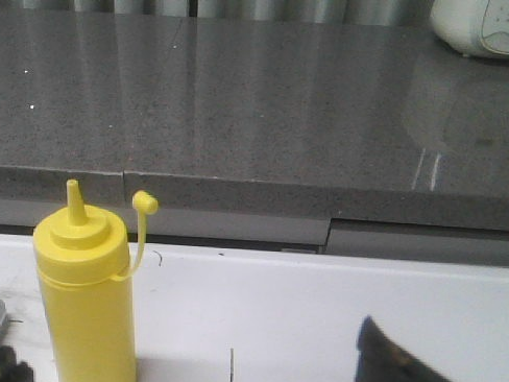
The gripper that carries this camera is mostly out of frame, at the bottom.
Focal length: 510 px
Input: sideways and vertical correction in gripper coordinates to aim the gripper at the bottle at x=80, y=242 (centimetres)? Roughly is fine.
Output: Left by 7 cm, then down by 4 cm.
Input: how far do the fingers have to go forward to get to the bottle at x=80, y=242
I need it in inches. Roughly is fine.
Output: 8 in.
